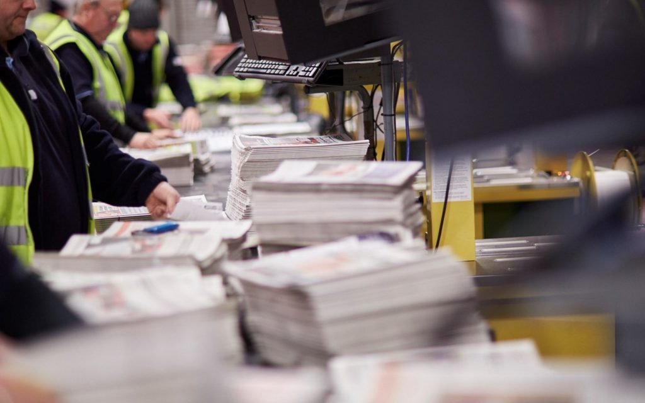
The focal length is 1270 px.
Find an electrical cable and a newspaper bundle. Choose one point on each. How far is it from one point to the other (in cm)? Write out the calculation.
Electrical cable: at (406, 106), depth: about 364.6 cm
Newspaper bundle: at (356, 301), depth: about 240.0 cm
Gap in the image plane: about 49.7 cm
Depth gap = 364.6 - 240.0 = 124.6 cm
Total distance = sqrt(gap in the image plane^2 + depth gap^2) = sqrt(49.7^2 + 124.6^2) = 134.1 cm
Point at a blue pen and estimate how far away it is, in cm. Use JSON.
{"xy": [158, 229], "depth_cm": 289.0}
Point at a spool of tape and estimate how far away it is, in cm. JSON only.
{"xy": [609, 184], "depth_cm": 348.6}
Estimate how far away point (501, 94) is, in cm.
247.1
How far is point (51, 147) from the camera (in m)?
3.431
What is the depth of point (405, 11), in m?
2.479
